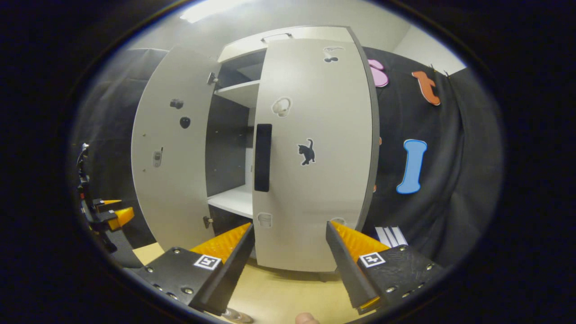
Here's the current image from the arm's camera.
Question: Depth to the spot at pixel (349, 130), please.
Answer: 284 millimeters

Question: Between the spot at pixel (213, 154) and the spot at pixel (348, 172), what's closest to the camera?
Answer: the spot at pixel (348, 172)

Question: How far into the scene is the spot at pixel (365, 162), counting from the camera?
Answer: 285 millimeters

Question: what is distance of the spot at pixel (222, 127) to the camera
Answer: 490 millimeters

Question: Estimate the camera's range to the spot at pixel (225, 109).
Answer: 482 millimeters

